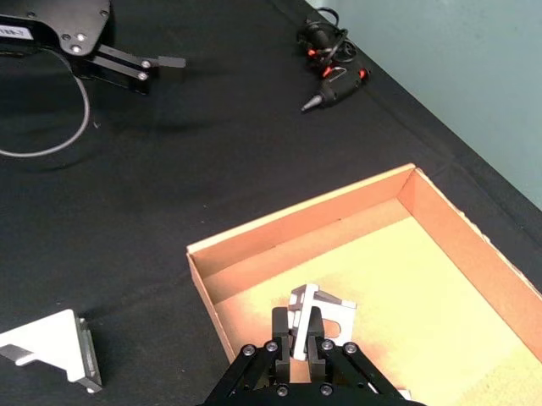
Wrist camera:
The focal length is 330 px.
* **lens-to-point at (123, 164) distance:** 29.4 cm.
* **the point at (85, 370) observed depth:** 17.0 cm.
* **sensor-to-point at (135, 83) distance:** 22.9 cm.
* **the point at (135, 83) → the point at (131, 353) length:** 17.8 cm.
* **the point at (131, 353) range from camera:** 20.5 cm.
